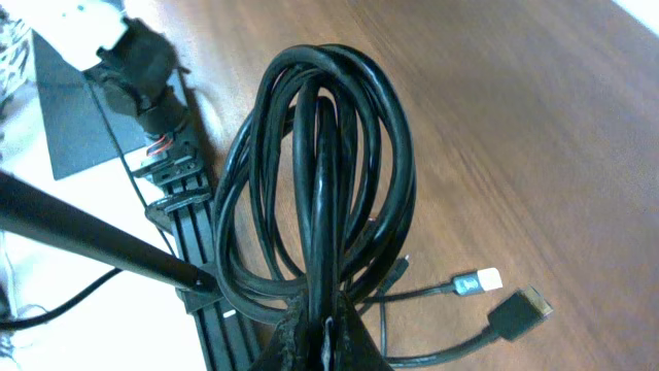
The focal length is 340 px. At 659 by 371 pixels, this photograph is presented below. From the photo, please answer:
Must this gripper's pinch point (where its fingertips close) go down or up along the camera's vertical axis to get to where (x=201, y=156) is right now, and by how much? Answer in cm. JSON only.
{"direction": "up", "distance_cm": 7.4}

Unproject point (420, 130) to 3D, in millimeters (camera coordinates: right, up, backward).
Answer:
(137, 79, -486)

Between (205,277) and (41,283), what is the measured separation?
24.4 cm

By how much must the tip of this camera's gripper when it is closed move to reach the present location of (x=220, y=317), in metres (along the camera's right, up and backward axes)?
(-0.117, -0.113, -0.274)

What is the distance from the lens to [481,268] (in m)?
0.396

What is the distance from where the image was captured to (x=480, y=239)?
41.1 centimetres

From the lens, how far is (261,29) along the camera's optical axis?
0.596m

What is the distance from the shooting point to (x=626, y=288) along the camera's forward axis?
378 mm

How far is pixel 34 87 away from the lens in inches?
22.20

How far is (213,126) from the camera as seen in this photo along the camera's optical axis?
0.509 meters

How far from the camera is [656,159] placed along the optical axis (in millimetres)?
447

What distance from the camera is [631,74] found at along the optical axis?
510 millimetres

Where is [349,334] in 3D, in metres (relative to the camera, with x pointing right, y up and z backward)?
(0.005, -0.030, -0.066)

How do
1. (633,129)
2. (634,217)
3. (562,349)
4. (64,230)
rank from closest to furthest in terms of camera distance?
(64,230) → (562,349) → (634,217) → (633,129)

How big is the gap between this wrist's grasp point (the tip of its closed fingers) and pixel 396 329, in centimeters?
31.6

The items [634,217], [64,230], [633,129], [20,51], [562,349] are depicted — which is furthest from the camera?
[20,51]

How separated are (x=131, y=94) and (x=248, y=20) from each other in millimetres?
325

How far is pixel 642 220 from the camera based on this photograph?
412 millimetres

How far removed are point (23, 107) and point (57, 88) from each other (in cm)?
5.9

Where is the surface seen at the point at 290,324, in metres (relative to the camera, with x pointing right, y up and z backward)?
(-0.008, -0.030, -0.071)

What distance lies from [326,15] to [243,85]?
20.6cm

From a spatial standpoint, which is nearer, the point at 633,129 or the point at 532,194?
the point at 532,194

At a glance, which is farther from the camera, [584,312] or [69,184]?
[69,184]

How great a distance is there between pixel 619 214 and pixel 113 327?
634 millimetres

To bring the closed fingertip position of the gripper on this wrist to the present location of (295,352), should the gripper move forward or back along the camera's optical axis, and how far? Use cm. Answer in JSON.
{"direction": "back", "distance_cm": 3.5}

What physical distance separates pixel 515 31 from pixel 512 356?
50.6cm

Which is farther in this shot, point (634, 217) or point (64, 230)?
point (634, 217)
